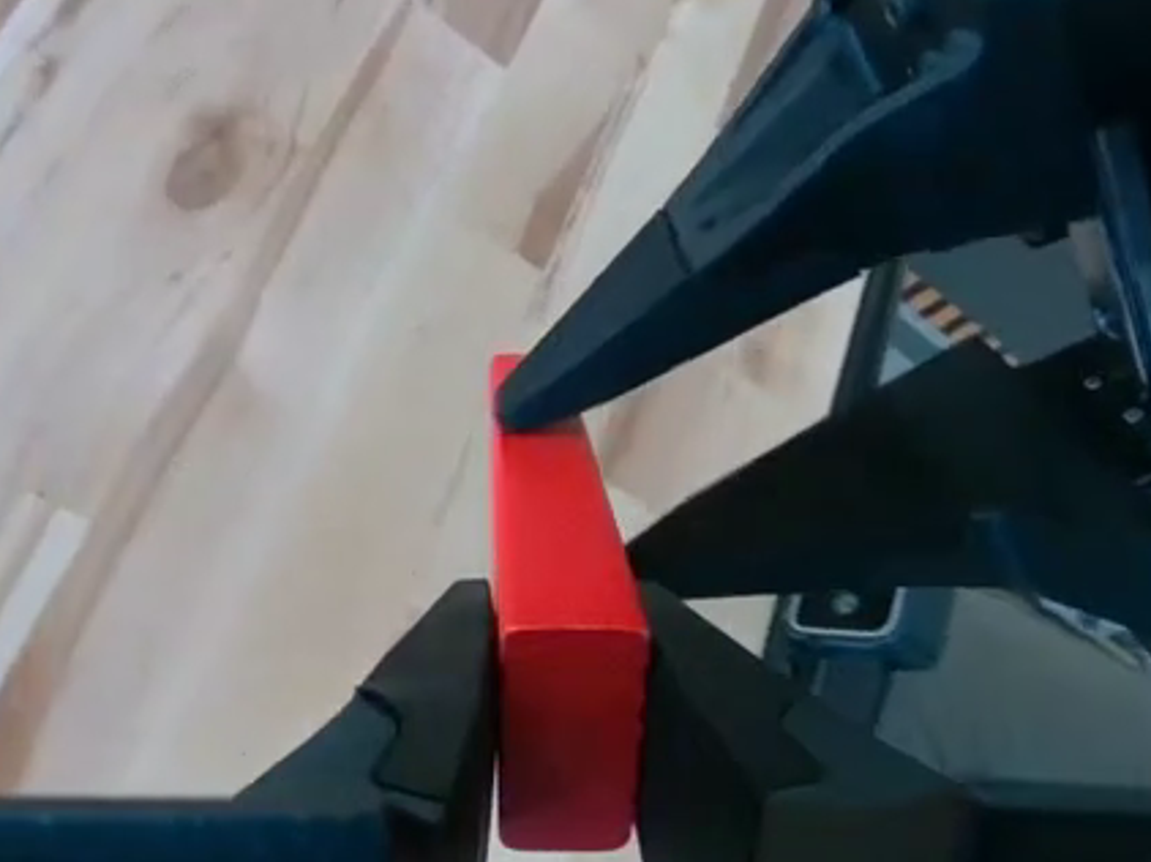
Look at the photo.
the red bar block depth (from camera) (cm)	8.2
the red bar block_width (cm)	1.4
